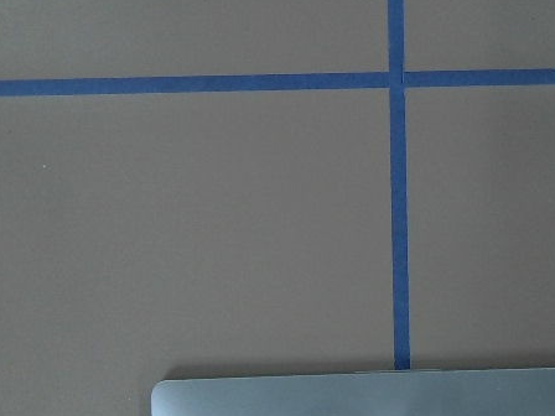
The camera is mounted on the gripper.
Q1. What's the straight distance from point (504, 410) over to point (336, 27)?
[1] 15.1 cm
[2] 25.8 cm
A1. 2

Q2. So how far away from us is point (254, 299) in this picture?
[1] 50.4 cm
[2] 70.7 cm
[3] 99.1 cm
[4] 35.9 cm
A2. 4

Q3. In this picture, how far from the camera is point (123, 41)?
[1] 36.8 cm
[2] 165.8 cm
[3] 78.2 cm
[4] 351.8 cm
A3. 1

